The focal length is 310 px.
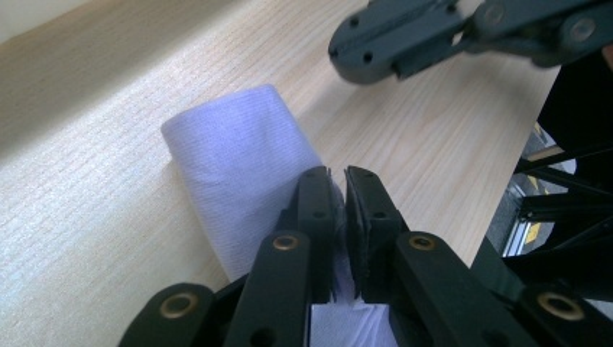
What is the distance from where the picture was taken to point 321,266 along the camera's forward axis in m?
0.073

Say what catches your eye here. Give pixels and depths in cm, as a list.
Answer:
- small pale-lilac cloth (239, 165): 7.5 cm

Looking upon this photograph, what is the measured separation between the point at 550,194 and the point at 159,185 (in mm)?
1372

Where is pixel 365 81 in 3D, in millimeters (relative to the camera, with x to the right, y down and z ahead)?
(20, -31, 106)

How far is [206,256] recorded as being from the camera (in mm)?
111

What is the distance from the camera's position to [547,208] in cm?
105.7

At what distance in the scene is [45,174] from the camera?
95 millimetres

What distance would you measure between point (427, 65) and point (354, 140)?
53mm

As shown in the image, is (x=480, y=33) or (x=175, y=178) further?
(x=175, y=178)

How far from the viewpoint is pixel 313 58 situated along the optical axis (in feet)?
0.474

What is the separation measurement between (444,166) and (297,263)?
13.7cm

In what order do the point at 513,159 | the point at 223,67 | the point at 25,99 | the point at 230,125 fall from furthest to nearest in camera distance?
the point at 513,159 > the point at 223,67 > the point at 25,99 > the point at 230,125

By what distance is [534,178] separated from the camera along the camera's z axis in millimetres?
1160

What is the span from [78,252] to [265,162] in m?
0.067

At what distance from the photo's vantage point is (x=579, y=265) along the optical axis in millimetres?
311

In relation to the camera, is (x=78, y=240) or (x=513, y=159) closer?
(x=78, y=240)

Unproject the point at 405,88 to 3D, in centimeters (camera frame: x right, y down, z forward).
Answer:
(5.4, -4.5, 16.7)

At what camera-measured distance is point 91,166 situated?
10.0 centimetres
